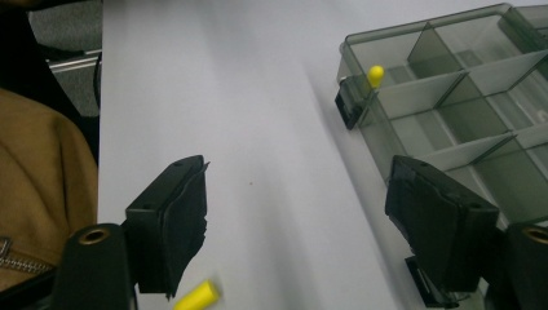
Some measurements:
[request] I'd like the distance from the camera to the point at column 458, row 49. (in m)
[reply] 0.234 meters
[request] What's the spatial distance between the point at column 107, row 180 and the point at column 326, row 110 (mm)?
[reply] 164 millimeters
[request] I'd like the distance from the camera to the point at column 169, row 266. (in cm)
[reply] 6.9 centimeters
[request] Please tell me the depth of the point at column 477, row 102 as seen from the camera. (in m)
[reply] 0.174 meters
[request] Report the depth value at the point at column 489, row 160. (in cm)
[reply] 17.6 centimeters
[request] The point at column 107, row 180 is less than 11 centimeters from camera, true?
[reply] no
